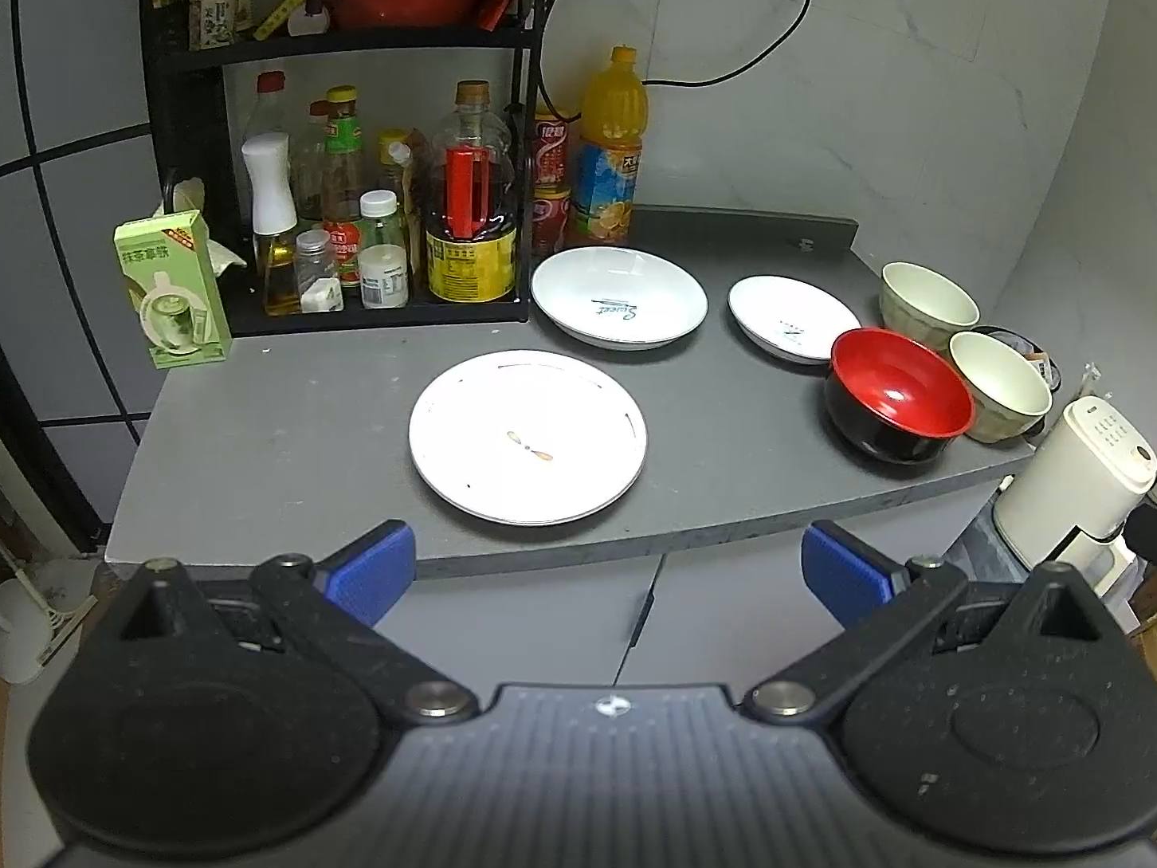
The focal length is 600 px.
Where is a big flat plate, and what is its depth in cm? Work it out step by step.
Pixel: (527, 438)
Edges: (407, 438), (647, 438)
Apparent size = 647 - 407 = 240 px
True size ~ 19.9 cm
Distance = focal length * true size / apparent size = 600 * 19.9 / 240 = 49.8 cm
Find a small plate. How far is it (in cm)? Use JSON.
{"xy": [793, 316], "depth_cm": 73.4}
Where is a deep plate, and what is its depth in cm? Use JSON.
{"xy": [619, 298], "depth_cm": 71.3}
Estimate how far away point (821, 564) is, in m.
0.12
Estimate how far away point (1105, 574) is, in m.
0.69
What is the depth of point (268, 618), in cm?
7.7
